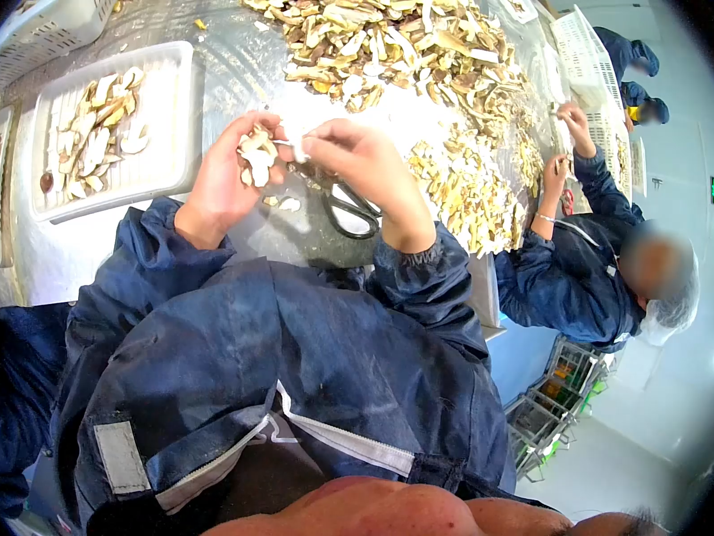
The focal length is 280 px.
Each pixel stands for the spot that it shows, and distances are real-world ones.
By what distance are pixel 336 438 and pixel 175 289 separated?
0.178 metres

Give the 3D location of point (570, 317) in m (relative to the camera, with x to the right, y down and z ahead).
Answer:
(0.533, 0.120, 0.520)

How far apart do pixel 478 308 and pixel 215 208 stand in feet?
2.659

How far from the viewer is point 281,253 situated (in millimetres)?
366

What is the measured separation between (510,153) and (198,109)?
2.075ft

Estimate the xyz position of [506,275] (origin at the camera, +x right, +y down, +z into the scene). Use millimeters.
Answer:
(474, 24, 775)

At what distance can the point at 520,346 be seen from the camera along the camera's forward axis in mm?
2346

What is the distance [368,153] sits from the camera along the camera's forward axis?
243mm

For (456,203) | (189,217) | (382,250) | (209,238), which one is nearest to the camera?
(189,217)

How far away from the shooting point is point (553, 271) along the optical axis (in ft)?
1.862

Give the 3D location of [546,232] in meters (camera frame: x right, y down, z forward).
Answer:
(0.498, -0.093, 0.592)

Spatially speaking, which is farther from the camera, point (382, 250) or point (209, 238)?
point (382, 250)

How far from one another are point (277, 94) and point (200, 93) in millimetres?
106

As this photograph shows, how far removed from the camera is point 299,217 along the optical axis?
1.198ft

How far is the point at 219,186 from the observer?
24.2 cm

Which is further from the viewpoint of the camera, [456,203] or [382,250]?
[456,203]

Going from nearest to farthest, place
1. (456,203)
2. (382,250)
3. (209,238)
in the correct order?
(209,238), (382,250), (456,203)

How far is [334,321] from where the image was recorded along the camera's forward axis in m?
0.198

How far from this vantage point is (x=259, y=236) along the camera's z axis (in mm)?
347

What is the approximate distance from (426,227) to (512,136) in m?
0.479

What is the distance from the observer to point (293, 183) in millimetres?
349

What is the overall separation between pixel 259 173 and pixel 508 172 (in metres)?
0.542
